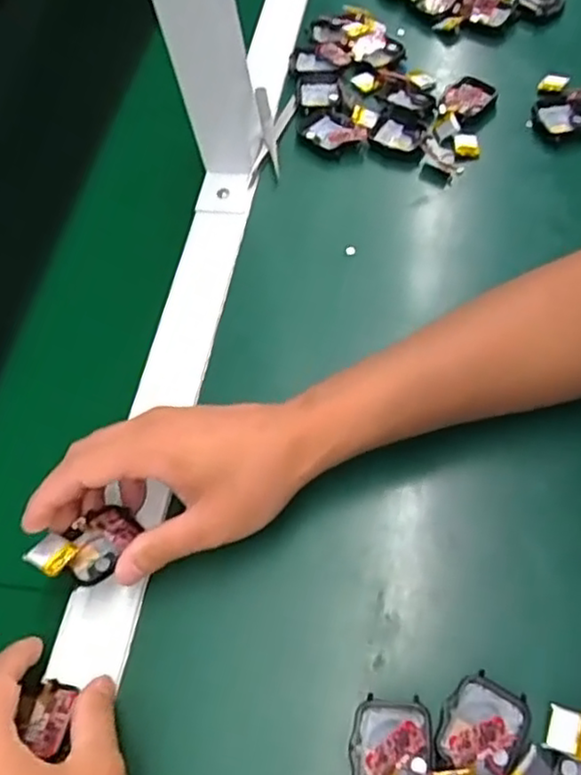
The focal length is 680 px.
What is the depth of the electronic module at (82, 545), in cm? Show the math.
Edge pixels: (43, 574), (139, 522)
True size ≈ 5.8 cm
Apparent size = √((139 − 43)² + (574 − 522)²) = 109 px
Depth = focal length × true size ÷ apparent size = 680 × 5.8 ÷ 109 = 36.2 cm
